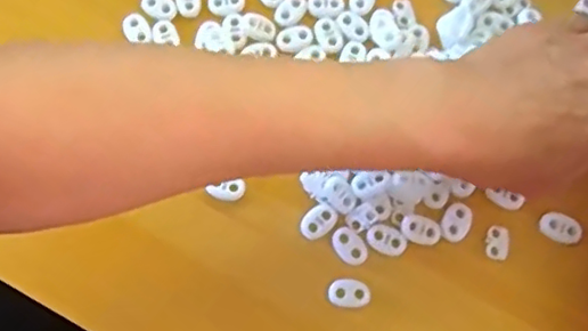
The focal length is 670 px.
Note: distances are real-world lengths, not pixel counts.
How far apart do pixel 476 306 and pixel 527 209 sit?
63 mm

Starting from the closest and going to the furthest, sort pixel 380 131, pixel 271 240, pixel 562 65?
pixel 380 131
pixel 562 65
pixel 271 240

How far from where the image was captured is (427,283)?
1.249 feet

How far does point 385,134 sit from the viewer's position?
303 millimetres

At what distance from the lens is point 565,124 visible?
325mm

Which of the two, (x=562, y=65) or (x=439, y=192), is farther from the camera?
(x=439, y=192)

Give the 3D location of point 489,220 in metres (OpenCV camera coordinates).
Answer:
(0.110, 0.031, 0.392)

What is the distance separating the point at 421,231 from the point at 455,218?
0.021 m

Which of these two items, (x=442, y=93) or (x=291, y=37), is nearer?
(x=442, y=93)

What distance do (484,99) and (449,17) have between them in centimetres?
10.0

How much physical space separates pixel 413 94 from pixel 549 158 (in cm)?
7.6

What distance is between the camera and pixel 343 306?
14.78 inches

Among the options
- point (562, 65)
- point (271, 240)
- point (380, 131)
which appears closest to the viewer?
point (380, 131)

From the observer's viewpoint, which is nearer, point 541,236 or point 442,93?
point 442,93

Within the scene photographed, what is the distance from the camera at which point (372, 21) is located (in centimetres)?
40.6

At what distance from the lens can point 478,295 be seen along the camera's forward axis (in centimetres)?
38.1

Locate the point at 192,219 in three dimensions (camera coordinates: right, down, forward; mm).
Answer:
(-58, 31, 381)

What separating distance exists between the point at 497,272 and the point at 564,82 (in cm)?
11.4

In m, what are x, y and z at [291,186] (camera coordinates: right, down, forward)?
(-0.002, 0.012, 0.390)

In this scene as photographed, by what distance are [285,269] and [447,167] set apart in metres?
0.113

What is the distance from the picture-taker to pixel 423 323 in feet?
1.230

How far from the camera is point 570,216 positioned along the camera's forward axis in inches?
15.47

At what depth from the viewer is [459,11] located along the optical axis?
39.8 cm
